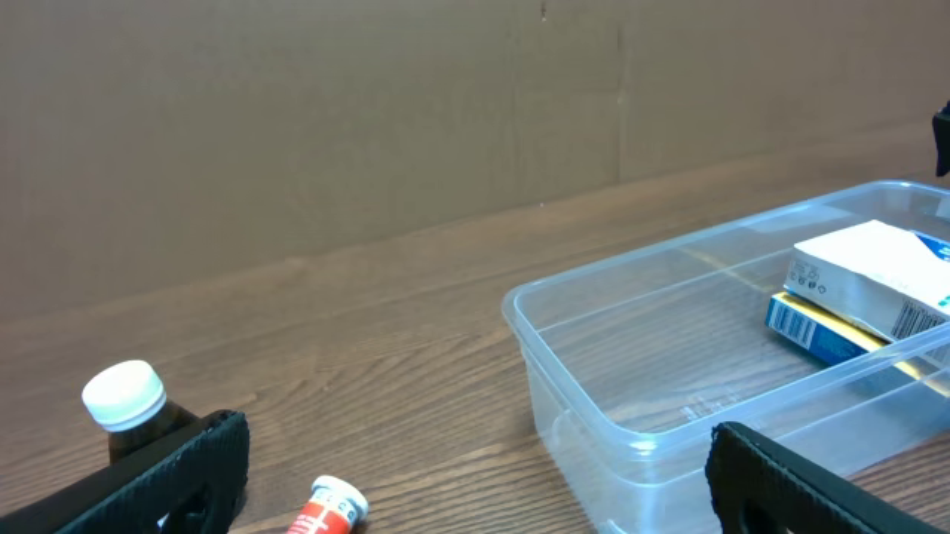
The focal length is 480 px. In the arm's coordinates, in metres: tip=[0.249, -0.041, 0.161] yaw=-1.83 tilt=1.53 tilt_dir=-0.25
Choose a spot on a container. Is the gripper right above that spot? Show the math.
Container: at (658, 361)
Where the gripper would land: below the picture
Gap right in the picture ≈ 0.115 m
Gap up in the picture ≈ 0.211 m
Picture right, in the arm's axes = (cos(yaw), sin(yaw)) = (cos(-1.83), sin(-1.83)) = (-0.256, -0.967)
Picture up, in the arm's axes = (-sin(yaw), cos(yaw)) = (0.967, -0.256)
Move = gap right × picture right + gap up × picture up = 0.115 × (-0.256, -0.967) + 0.211 × (0.967, -0.256) = (0.175, -0.165) m
New position = tip + move = (0.249, -0.041) + (0.175, -0.165) = (0.424, -0.206) m
Distance to move = √(0.175² + (-0.165)²) = 0.241 m
Lined up (within 0.02 m)? 0.241 ≥ 0.02, so no
